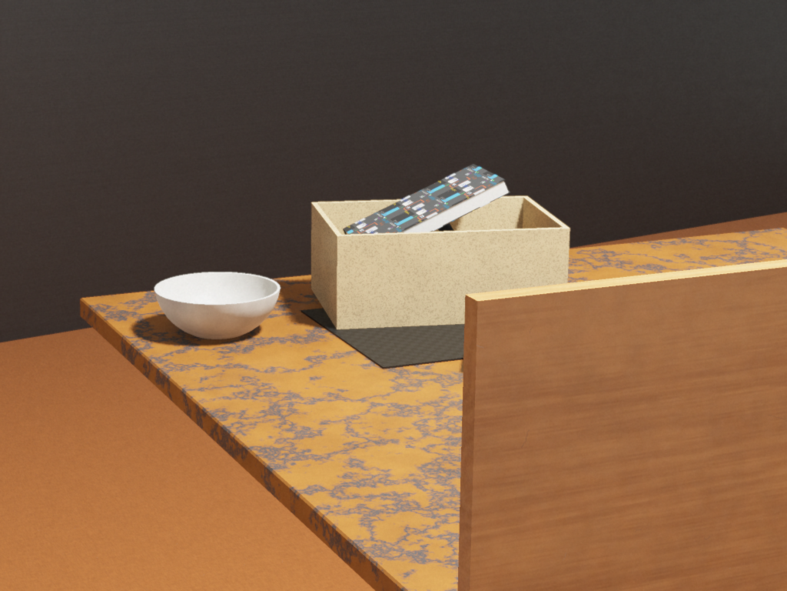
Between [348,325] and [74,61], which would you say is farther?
[74,61]

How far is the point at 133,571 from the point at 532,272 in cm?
164.0

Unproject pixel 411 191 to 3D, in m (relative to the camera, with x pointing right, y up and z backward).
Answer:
(0.060, 0.344, -5.950)

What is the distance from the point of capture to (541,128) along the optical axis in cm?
622.2

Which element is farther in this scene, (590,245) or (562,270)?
(590,245)

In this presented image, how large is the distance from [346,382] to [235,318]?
196 millimetres

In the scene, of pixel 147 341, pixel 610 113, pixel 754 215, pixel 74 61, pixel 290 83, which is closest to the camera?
pixel 147 341

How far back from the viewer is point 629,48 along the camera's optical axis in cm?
638.1

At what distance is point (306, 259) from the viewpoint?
5762 millimetres

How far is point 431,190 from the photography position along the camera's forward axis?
2.393 m

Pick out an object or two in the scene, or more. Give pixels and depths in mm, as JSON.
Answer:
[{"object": "book", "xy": [435, 204], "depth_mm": 2326}]

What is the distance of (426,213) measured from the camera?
230.5cm

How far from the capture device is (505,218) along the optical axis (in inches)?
97.53

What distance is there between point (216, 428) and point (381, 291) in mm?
403

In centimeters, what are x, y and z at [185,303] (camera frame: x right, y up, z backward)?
(-25.1, -1.0, -217.3)

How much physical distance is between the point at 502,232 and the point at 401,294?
0.489 ft

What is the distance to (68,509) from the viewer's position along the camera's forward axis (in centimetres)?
397.2

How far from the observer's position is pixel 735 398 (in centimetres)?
144.5
